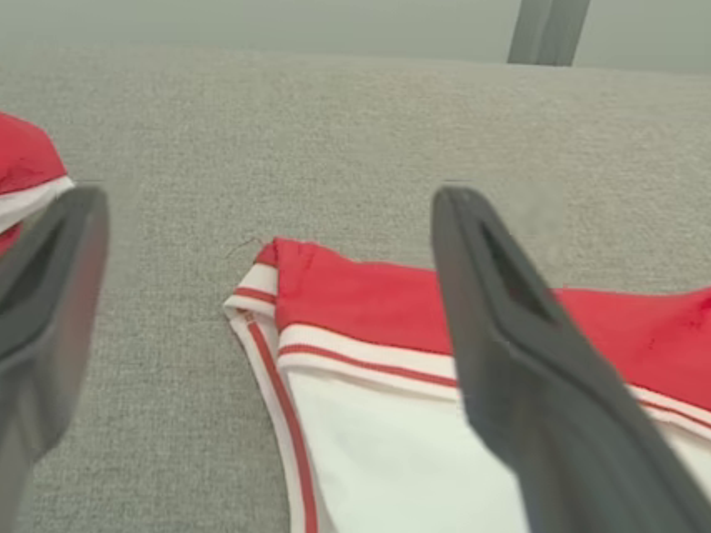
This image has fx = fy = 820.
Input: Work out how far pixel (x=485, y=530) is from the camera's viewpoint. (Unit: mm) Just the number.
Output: 239
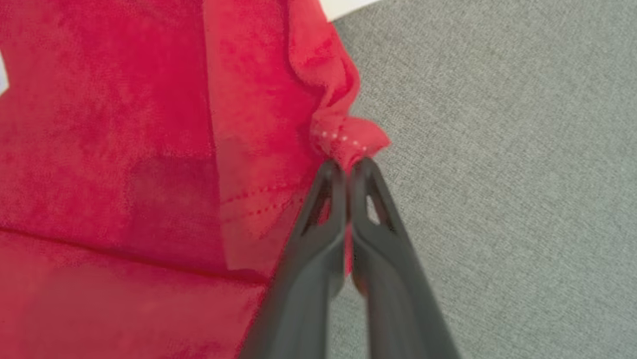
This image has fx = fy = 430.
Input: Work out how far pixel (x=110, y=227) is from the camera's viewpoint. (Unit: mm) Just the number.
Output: 158
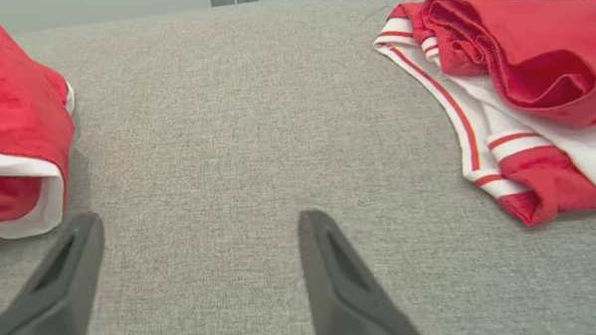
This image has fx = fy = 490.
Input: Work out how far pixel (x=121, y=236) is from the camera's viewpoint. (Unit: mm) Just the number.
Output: 237
